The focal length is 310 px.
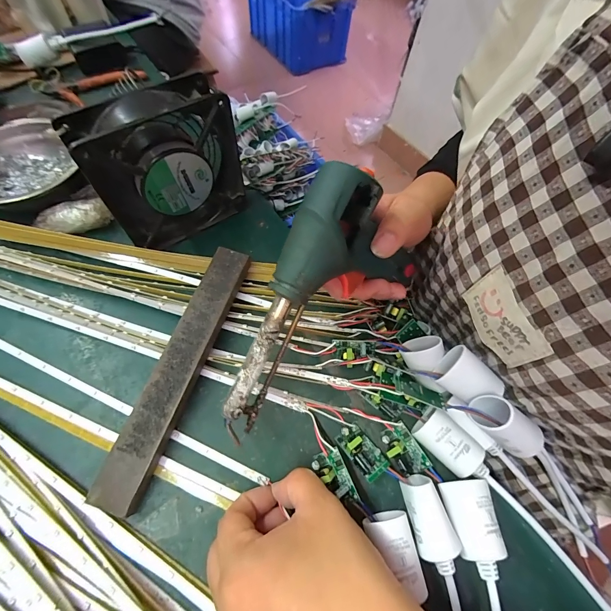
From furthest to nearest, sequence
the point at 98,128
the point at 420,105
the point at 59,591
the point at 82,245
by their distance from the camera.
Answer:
the point at 420,105 → the point at 82,245 → the point at 98,128 → the point at 59,591

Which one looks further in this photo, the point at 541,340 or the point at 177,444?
the point at 177,444

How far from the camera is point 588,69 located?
169 mm

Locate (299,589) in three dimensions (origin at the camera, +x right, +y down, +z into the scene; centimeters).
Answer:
(-0.3, 12.5, 13.6)

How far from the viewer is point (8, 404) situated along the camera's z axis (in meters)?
0.23

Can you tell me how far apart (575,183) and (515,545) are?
0.23m

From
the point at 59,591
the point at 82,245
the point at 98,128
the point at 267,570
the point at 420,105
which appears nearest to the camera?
the point at 267,570

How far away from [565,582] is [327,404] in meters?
0.19

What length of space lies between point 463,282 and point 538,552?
19.0 cm

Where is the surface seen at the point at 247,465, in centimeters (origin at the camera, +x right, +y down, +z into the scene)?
(-4.2, 11.6, 22.4)

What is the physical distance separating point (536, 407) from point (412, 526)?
113 millimetres

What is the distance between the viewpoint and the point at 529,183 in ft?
0.61

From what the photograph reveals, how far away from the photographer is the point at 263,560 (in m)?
0.15

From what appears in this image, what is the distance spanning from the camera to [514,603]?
19.7 cm

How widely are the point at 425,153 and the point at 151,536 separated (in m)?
1.74

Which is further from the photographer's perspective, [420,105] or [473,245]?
[420,105]

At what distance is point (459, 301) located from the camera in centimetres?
23.9

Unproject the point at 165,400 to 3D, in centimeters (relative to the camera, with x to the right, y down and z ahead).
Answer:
(-10.1, 6.8, 22.1)

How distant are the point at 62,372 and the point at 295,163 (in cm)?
70.1

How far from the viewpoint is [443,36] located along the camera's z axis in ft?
3.85

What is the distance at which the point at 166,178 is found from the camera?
25.1cm

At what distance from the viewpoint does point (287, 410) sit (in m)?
0.24
